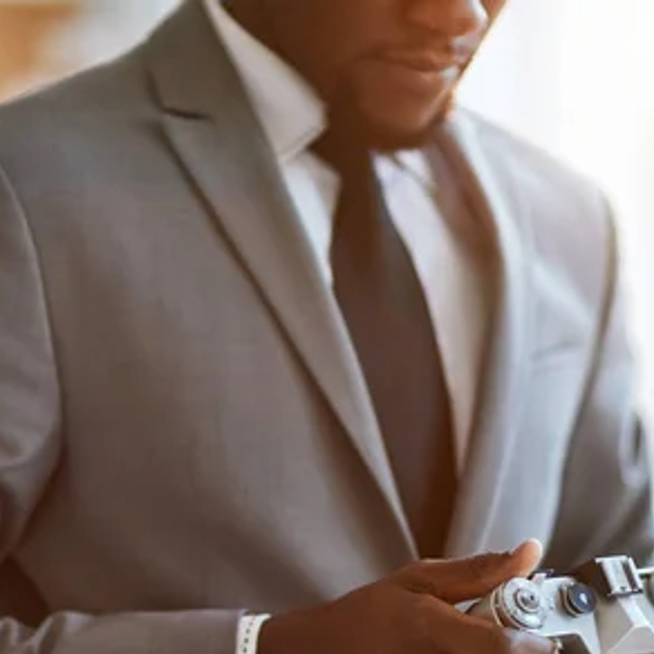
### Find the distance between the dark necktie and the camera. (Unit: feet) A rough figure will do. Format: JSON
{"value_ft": 5}

